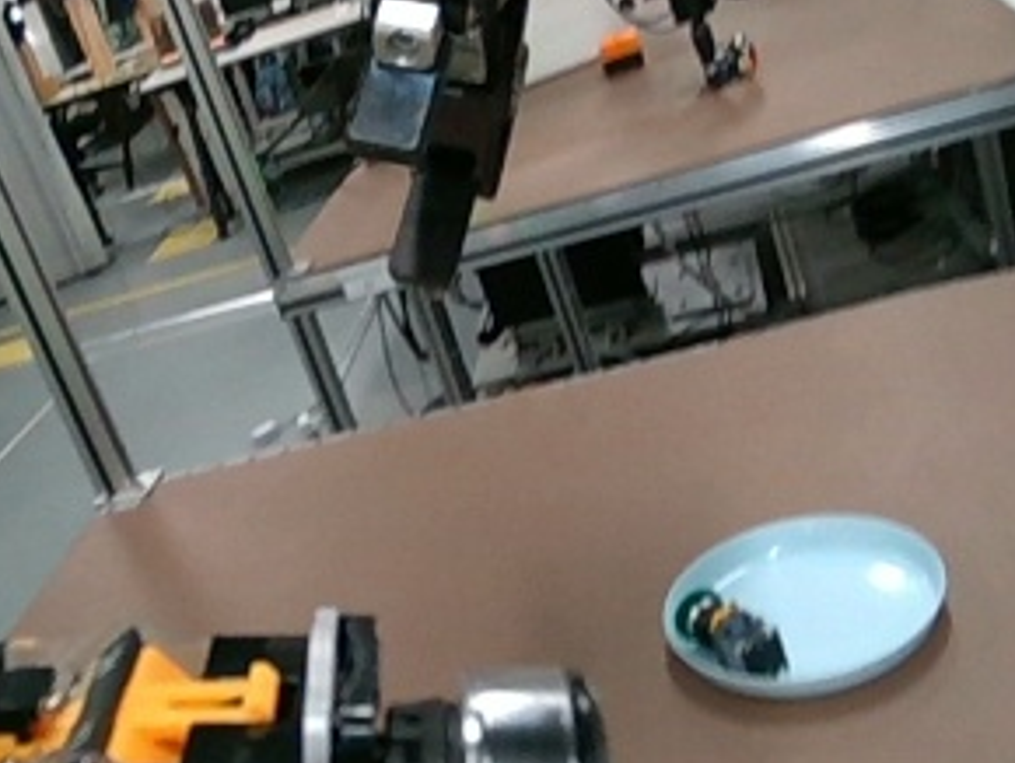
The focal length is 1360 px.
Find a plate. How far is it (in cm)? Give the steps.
Location: (848, 586)
Opposite edges: (666, 642), (941, 573)
Span in the image = √((941 − 666)² + (642 − 573)²) = 284 px
Real span ≈ 18.6 cm
Depth = focal length × real span ÷ span in the image = 1360 × 18.6 ÷ 284 = 89.1 cm
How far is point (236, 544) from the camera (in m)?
1.31
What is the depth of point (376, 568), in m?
1.17
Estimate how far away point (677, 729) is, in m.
0.85
